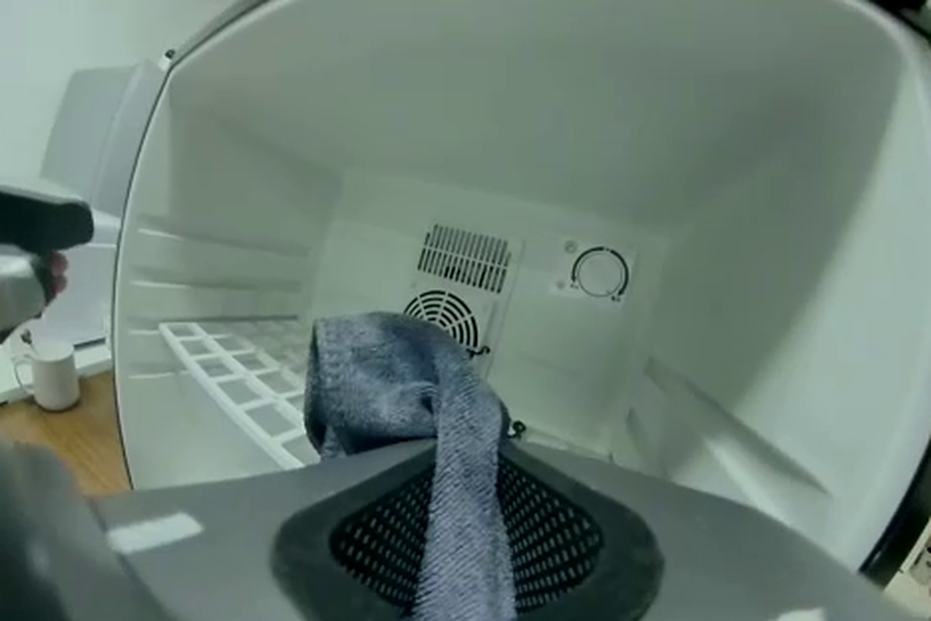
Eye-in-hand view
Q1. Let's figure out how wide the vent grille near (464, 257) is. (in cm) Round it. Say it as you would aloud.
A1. five centimetres

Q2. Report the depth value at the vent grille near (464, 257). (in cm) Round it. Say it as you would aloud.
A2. twenty-eight centimetres

